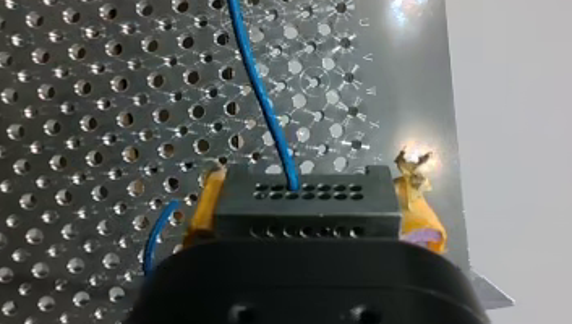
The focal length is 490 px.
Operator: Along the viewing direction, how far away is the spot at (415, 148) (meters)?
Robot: Approx. 0.307 m.
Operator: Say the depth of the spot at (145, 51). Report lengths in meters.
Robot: Approx. 0.290 m.
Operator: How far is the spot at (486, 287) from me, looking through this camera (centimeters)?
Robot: Approx. 32.4 cm.
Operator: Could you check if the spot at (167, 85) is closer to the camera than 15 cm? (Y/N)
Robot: N.
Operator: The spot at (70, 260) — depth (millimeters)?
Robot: Approx. 303 mm.
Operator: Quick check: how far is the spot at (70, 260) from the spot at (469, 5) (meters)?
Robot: Approx. 0.295 m.
